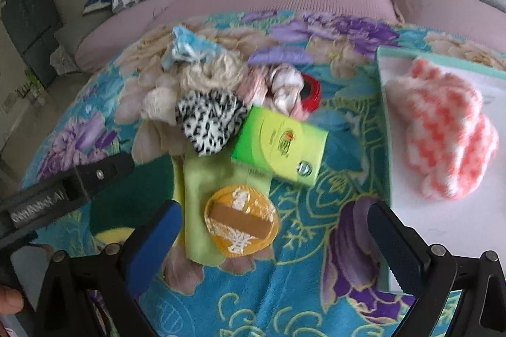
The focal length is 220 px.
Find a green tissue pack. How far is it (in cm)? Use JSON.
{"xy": [278, 149], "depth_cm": 15.9}
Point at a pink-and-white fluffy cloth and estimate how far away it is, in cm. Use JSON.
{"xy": [447, 127], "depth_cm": 12.7}
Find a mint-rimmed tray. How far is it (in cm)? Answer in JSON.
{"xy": [382, 97], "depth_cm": 17.5}
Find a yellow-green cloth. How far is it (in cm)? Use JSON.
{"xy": [211, 189], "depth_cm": 16.5}
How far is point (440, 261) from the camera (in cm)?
5.4
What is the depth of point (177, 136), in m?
0.229
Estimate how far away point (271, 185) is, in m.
0.176
